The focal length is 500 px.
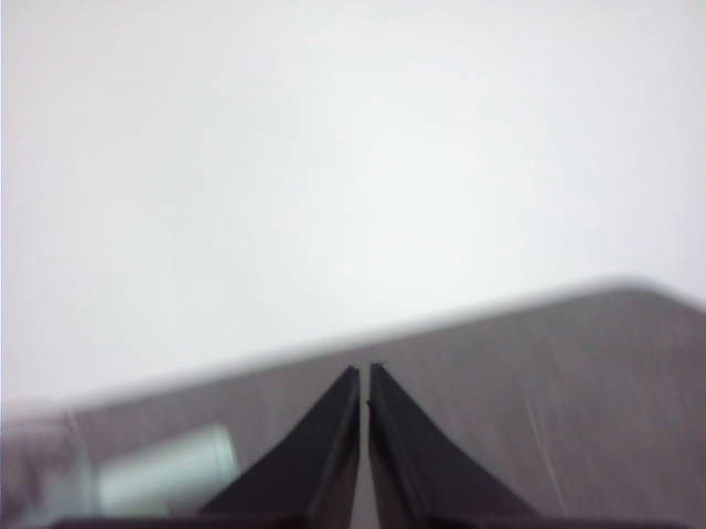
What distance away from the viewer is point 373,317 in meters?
0.756

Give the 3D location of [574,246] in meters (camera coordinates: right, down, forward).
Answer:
(0.317, -0.025, 0.745)

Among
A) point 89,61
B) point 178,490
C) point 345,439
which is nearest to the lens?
point 345,439

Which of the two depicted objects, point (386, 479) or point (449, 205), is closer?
point (386, 479)

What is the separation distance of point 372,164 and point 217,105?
0.227 meters

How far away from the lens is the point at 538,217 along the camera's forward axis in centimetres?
73.6

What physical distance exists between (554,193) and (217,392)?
55.3 cm

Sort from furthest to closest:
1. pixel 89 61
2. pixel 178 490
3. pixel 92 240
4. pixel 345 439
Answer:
pixel 92 240, pixel 89 61, pixel 178 490, pixel 345 439

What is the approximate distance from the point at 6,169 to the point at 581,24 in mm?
809

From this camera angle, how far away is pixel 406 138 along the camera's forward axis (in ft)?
2.315

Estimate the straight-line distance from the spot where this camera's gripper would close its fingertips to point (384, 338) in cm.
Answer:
62.3

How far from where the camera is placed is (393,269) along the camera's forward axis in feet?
2.440

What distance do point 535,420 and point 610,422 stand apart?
2.42 inches

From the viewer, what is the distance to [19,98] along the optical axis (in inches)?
26.46

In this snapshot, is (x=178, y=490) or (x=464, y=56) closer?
(x=178, y=490)

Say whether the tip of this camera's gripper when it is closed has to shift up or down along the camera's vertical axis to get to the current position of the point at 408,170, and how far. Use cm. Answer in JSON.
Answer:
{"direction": "up", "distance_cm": 16.3}

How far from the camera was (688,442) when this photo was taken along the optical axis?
387 mm

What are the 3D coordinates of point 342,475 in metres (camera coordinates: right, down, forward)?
(-0.004, 0.040, 0.093)

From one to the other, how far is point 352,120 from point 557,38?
297mm

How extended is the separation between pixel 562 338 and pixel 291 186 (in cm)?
41.3

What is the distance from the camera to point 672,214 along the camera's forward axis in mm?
740

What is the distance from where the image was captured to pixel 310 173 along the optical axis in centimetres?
71.0

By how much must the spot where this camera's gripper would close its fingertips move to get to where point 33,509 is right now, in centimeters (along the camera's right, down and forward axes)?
(-16.3, 9.3, 12.2)

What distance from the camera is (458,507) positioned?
6.7cm

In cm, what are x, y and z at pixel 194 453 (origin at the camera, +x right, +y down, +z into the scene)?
(-9.9, 11.3, 29.5)

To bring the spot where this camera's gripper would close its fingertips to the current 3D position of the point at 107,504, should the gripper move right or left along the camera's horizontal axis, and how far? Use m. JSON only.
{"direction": "left", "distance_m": 0.145}
